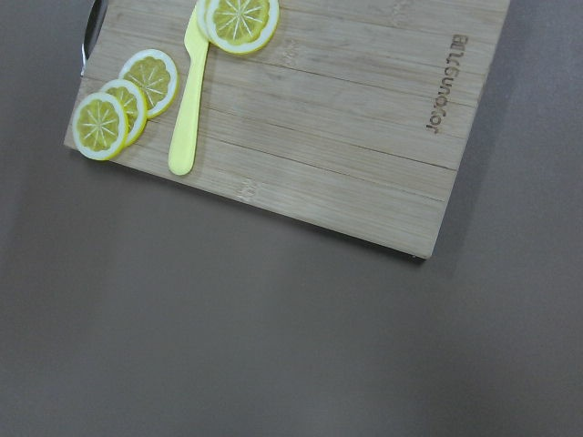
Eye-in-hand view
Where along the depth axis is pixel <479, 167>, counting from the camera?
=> approx. 29.5 centimetres
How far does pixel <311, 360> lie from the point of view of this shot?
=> approx. 31.9 centimetres
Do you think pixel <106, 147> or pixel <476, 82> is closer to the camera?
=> pixel <476, 82>
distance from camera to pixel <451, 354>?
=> approx. 29.3 centimetres
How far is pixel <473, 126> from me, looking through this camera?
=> approx. 29.8 centimetres
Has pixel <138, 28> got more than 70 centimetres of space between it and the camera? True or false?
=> false
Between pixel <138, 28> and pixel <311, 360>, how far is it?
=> approx. 31.2 centimetres
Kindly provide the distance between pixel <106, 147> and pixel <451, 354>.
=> approx. 31.5 centimetres
